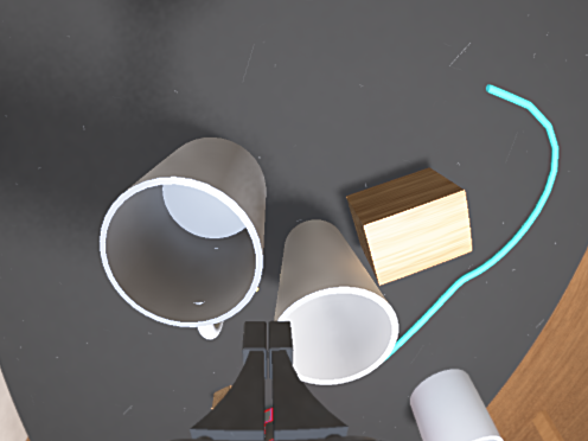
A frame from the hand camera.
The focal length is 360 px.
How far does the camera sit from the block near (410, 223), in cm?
22.2 cm
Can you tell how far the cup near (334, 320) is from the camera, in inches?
9.5 in
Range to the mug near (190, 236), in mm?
268 mm
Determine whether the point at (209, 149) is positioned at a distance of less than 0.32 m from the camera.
Yes
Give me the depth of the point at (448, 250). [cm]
23.1 cm
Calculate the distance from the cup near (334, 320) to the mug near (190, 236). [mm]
125 mm
